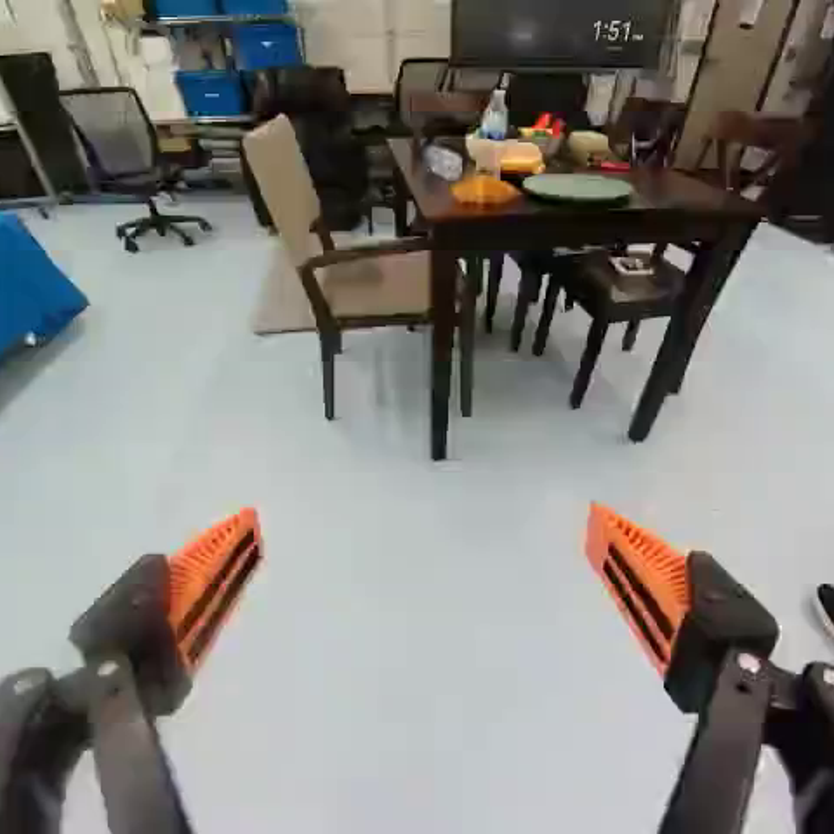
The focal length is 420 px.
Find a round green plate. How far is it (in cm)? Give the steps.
Position in the image: (577, 191)
Edges: (523, 184), (632, 190)
Size in the image = √((632 − 523)² + (190 − 184)²) = 109 px
Physical size ≈ 24.8 cm
Depth = focal length × physical size / size in the image = 420 × 24.8 / 109 = 95.6 cm
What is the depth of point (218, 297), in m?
2.239
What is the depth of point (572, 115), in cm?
359.1
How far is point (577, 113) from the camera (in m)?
3.600
